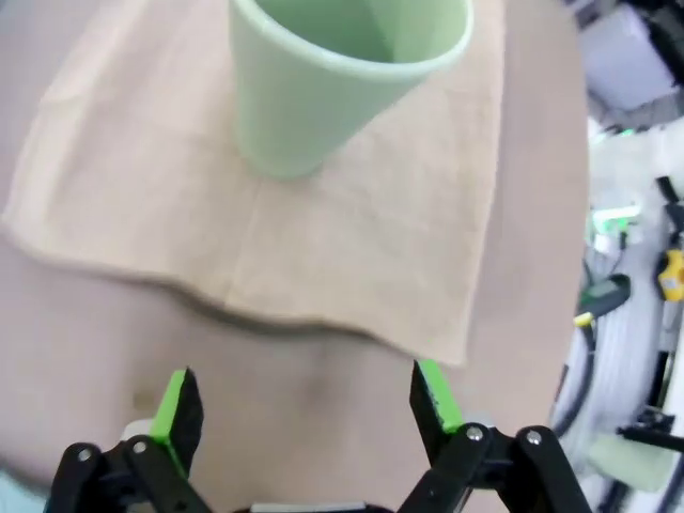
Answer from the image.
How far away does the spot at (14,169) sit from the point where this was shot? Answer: Estimated at 21 cm.
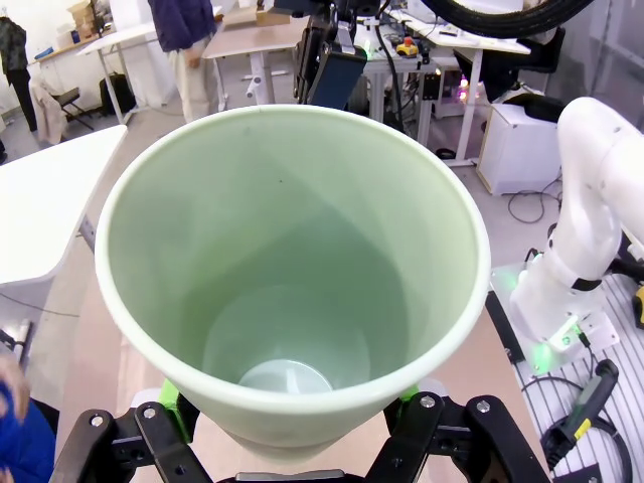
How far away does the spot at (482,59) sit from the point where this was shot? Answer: Estimated at 184 cm.
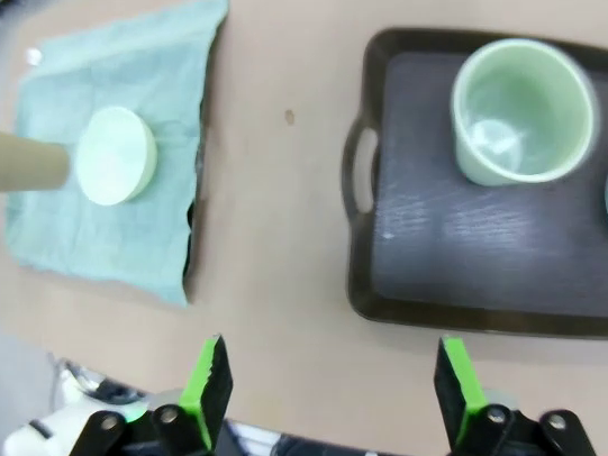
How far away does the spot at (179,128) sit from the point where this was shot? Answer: Estimated at 45 cm.
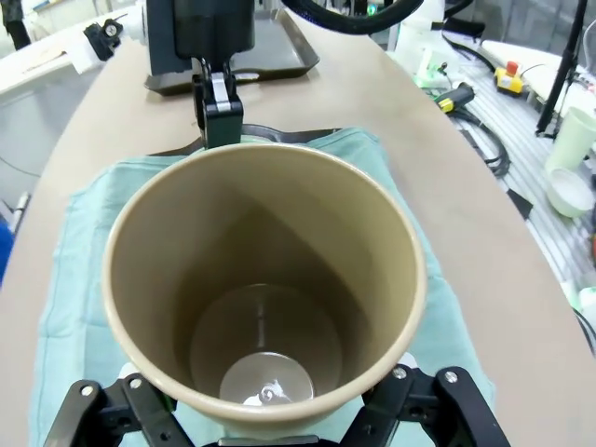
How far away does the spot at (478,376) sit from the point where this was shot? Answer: Estimated at 20 cm.
